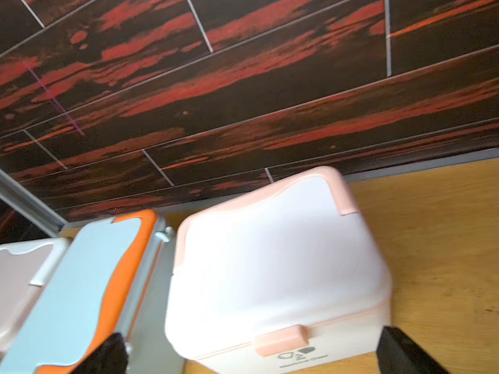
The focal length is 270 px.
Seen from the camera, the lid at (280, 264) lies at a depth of 0.252 metres.
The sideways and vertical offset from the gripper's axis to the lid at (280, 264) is 0.028 metres to the right and 0.082 metres down.
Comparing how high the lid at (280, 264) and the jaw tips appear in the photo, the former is higher.
